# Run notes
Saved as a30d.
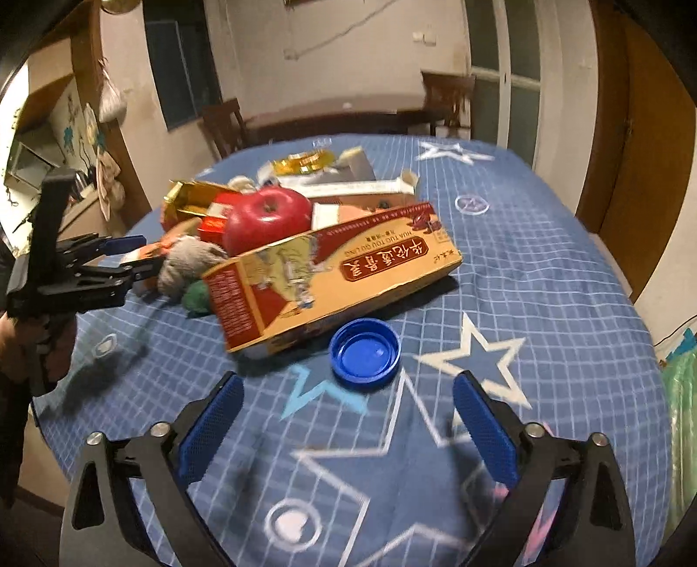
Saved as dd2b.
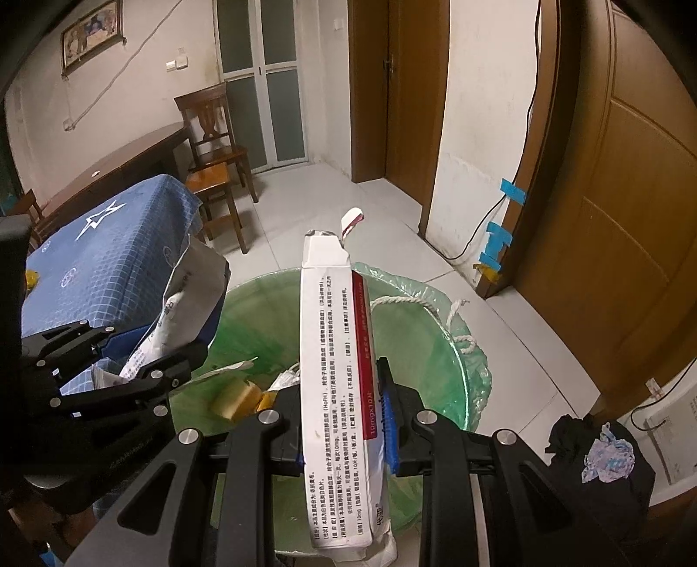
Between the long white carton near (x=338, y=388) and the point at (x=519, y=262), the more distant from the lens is the point at (x=519, y=262).
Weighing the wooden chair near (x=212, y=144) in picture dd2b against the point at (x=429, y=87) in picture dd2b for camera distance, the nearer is the point at (x=429, y=87) in picture dd2b.
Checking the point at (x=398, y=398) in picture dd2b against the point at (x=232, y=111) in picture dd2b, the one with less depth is the point at (x=398, y=398) in picture dd2b.
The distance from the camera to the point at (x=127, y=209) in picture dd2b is 366 mm.
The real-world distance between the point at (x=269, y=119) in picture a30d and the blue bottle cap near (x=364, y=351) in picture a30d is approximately 1404 mm.
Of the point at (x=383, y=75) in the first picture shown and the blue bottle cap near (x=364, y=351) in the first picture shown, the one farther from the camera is the point at (x=383, y=75) in the first picture shown.
